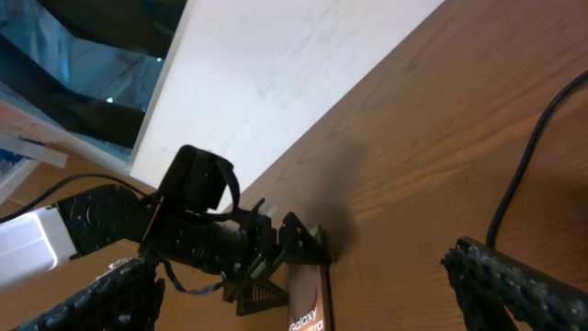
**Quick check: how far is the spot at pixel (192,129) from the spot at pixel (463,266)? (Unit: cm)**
84.1

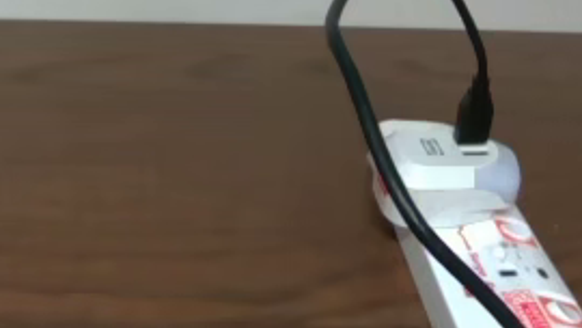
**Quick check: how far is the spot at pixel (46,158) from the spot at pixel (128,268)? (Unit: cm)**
11.0

